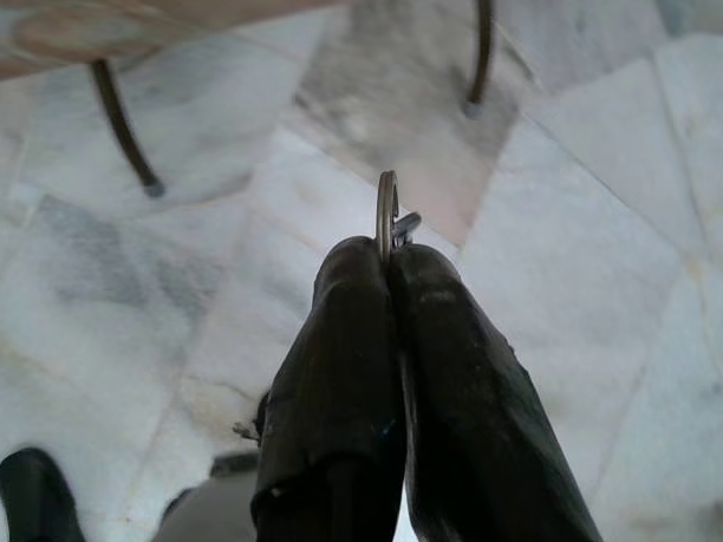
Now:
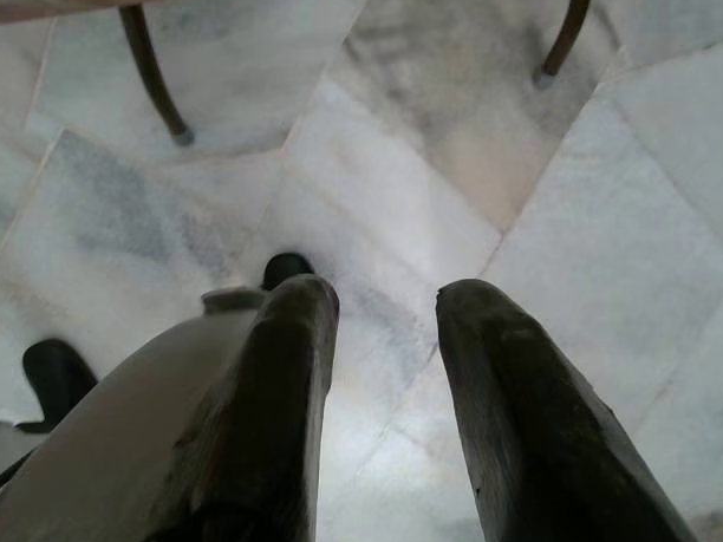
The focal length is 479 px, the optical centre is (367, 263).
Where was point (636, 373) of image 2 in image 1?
[608, 366]
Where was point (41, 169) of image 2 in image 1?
[22, 232]
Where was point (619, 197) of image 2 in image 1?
[558, 202]
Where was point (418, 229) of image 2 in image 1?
hidden
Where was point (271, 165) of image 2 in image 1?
[237, 207]
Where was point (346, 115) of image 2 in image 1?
[302, 156]
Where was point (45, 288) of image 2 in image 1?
[24, 345]
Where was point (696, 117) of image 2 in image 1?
[611, 127]
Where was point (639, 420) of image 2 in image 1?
[622, 414]
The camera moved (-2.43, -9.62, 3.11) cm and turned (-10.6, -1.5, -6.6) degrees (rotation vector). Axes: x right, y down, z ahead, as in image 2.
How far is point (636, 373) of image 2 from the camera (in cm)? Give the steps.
Same point in image 1: (608, 366)
Lens distortion: small
Without the rotation = (608, 366) rotated by (10.6, 1.5, 6.6) degrees = (609, 304)
Parallax in y = 304 - 373 = -69 px
Pixels from centre = 304 - 263 = 41 px
Depth = (focal length * move down - pixels from centre * move ahead) / parallax = (479 * (-9.62) - 41 * 3.11) / (-69) = (-4607.98 - 127.51) / (-69) = -4735.49 / (-69) = 68.6 cm
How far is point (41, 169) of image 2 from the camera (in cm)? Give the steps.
Same point in image 1: (22, 232)
Lens distortion: small
Without the rotation = (22, 232) rotated by (10.6, 1.5, 6.6) degrees = (39, 102)
Parallax in y = 102 - 169 = -67 px
Pixels from centre = 102 - 263 = -161 px
Depth = (focal length * move down - pixels from centre * move ahead) / parallax = (479 * (-9.62) - (-161) * 3.11) / (-67) = (-4607.98 - (-500.71)) / (-67) = -4107.27 / (-67) = 61.3 cm
